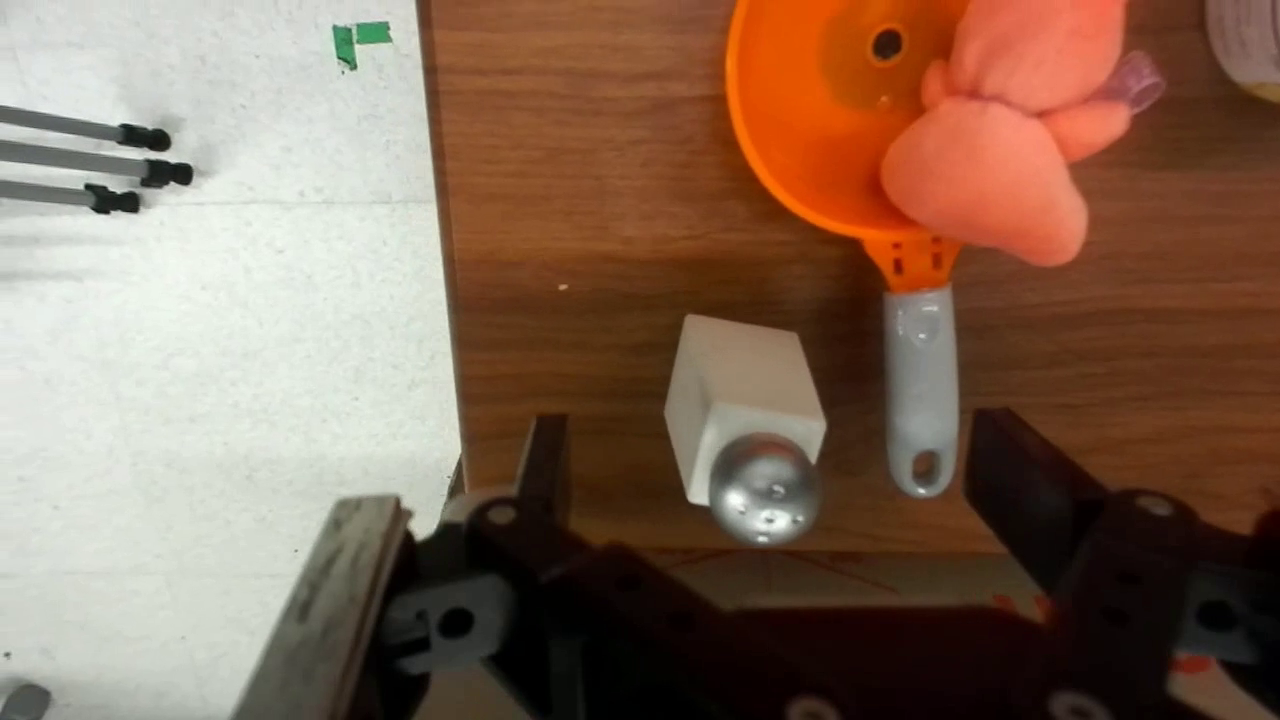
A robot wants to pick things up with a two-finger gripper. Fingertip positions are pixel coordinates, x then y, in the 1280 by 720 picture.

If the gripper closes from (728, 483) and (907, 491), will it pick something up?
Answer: No

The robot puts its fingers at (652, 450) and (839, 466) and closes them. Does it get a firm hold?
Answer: Yes

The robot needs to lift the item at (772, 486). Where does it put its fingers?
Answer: [[636, 462], [863, 408]]

